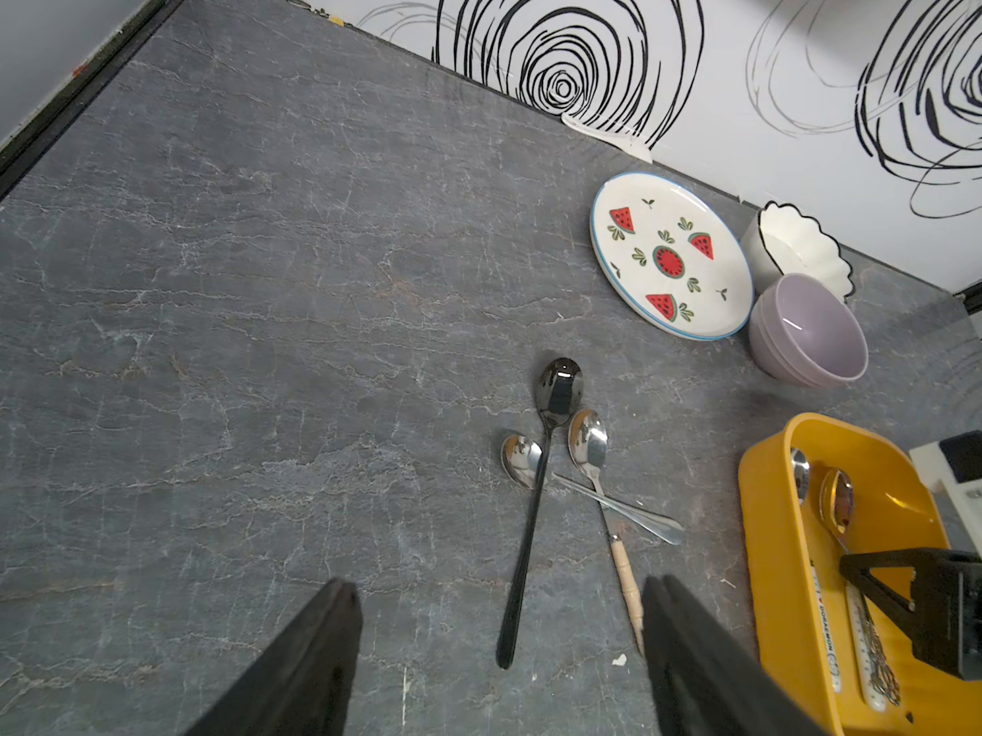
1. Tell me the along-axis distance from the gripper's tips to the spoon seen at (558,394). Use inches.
Approximately 9.3 in.
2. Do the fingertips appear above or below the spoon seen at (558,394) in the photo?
In the photo, the fingertips are below the spoon seen at (558,394).
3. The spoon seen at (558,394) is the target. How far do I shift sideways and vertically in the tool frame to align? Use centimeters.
The gripper should go 4.8 cm to the right and 10.4 cm down.
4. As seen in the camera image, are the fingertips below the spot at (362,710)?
No.
